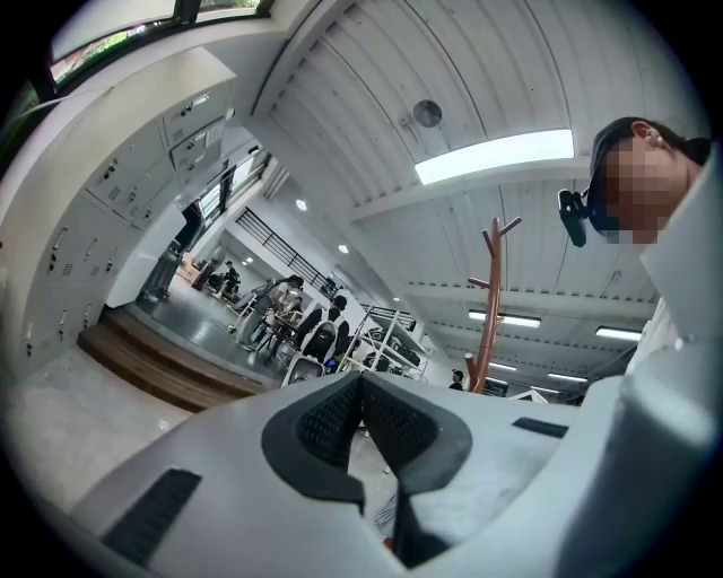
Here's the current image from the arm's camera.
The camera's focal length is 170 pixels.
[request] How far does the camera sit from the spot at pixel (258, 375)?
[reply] 1.89 m.
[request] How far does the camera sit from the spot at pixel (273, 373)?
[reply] 2.28 m.
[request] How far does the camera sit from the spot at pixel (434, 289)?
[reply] 3.22 m.
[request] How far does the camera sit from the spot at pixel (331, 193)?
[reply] 2.30 m.
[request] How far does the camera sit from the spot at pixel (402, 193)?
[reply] 1.82 m.
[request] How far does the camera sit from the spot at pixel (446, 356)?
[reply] 4.97 m.
